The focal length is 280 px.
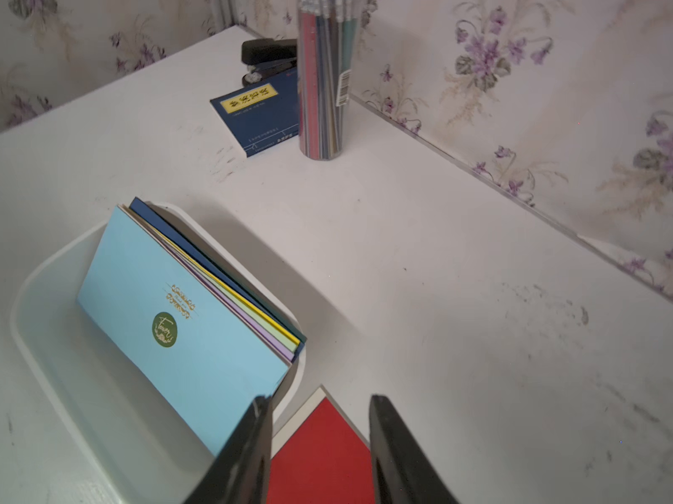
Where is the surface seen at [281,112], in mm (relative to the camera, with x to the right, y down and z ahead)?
(-92, -212, 454)

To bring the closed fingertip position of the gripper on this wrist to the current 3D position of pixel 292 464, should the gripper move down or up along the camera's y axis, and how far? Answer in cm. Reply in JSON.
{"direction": "down", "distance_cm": 12.6}

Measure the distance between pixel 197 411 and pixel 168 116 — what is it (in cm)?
41.6

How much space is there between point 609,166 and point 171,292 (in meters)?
0.524

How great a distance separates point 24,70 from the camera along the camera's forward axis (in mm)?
418

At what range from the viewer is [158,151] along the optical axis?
399 millimetres

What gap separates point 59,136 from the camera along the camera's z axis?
392 millimetres

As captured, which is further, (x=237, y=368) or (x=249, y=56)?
(x=249, y=56)

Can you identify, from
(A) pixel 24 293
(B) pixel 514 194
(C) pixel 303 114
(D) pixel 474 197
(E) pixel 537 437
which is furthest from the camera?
(B) pixel 514 194

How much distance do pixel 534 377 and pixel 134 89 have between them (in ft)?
2.256

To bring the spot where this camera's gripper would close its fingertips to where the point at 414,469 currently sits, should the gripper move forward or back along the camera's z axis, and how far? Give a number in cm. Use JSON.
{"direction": "back", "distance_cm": 2.9}

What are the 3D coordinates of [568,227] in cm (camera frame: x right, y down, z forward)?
(33.8, -3.3, 44.3)

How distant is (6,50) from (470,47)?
0.686 metres

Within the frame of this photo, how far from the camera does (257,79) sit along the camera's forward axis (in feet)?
1.604

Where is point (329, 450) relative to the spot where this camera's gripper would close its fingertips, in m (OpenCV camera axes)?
(-0.001, 0.118, 0.162)

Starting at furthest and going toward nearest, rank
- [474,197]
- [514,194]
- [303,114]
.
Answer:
[514,194] > [474,197] > [303,114]

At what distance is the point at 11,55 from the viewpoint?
0.400 metres

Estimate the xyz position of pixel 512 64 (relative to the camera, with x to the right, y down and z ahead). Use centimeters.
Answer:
(22.0, -22.3, 37.5)

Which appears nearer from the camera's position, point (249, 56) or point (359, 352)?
point (359, 352)

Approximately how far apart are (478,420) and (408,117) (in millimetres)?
428

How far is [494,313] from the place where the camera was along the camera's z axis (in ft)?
1.123

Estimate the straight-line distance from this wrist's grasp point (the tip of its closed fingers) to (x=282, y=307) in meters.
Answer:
0.155

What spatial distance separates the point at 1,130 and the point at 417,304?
71.1 centimetres

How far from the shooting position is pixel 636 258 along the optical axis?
41.5 cm

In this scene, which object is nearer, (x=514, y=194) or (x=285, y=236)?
(x=285, y=236)

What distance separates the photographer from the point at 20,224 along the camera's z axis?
0.322 meters

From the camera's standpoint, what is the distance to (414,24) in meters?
0.415
